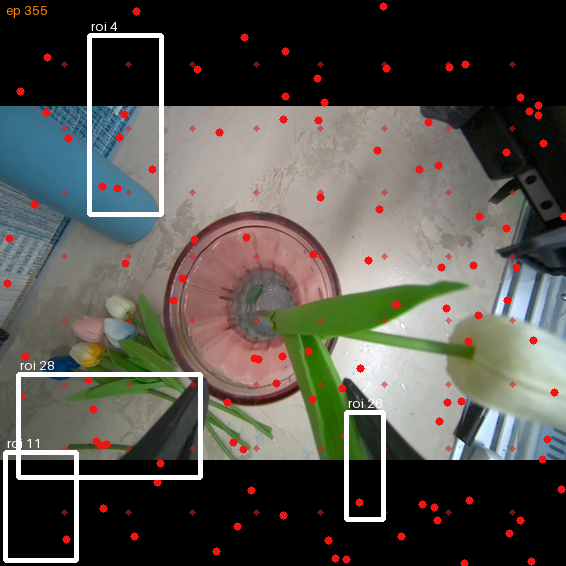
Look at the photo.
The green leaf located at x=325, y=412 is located 2.8 centimetres from the end effector's fingertips.
